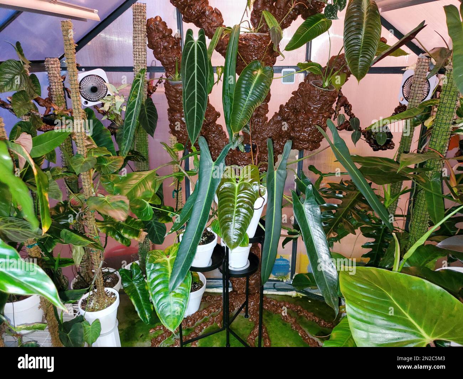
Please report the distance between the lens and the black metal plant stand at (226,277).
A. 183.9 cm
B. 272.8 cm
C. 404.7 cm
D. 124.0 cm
A

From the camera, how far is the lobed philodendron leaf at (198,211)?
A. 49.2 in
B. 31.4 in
A

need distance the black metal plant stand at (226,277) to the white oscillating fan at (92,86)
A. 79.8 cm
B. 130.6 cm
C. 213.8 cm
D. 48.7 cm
B

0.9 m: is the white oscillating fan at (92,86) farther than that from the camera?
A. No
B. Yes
B

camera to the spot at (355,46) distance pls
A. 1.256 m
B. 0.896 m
A

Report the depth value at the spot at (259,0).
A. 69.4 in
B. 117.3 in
A

